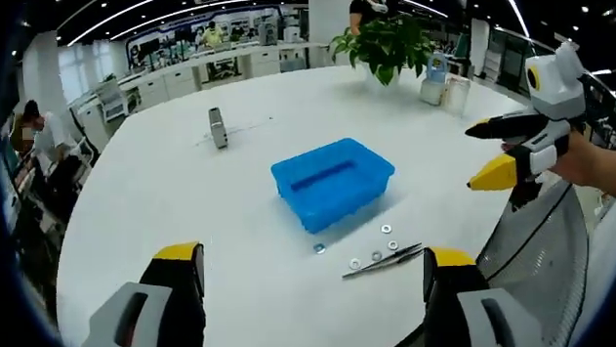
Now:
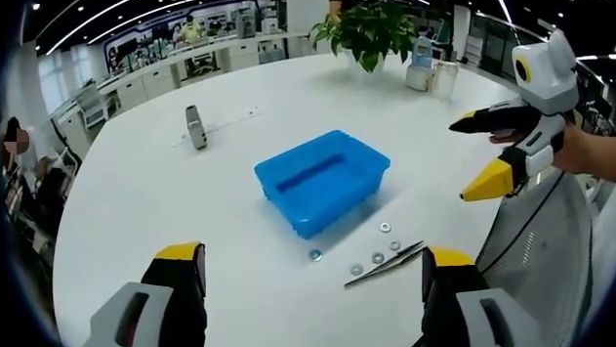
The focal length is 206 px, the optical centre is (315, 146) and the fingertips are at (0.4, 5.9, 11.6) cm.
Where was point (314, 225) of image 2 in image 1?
[321, 222]
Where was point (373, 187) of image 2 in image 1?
[378, 191]
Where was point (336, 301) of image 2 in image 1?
[335, 292]
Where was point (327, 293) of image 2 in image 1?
[328, 284]
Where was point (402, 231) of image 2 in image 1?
[402, 233]
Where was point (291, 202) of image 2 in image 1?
[302, 201]
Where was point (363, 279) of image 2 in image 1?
[360, 273]
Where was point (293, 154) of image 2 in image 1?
[307, 158]
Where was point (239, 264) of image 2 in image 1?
[249, 255]
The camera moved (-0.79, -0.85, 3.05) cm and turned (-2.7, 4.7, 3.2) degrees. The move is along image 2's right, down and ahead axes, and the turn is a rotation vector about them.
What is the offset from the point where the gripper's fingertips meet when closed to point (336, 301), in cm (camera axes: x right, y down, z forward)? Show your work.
In image 1: (335, 292)
Lens distortion: too large to triangulate
Depth ≈ 18.1 cm
Right of the camera ≈ 2.3 cm
Down from the camera ≈ 17.1 cm
From the fingertips = (right, down, depth) − fingertips = (2.3, 17.1, 18.1) − (0.4, 5.9, 11.6) = (1.9, 11.2, 6.5) cm
Would the fingertips close on that exact spot? no
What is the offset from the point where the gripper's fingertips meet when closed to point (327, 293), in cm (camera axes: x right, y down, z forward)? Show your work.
In image 1: (328, 284)
Lens distortion: too large to triangulate
Depth ≈ 19.0 cm
Right of the camera ≈ 1.4 cm
Down from the camera ≈ 16.6 cm
From the fingertips = (right, down, depth) − fingertips = (1.4, 16.6, 19.0) − (0.4, 5.9, 11.6) = (1.0, 10.7, 7.4) cm
Would the fingertips close on that exact spot? no
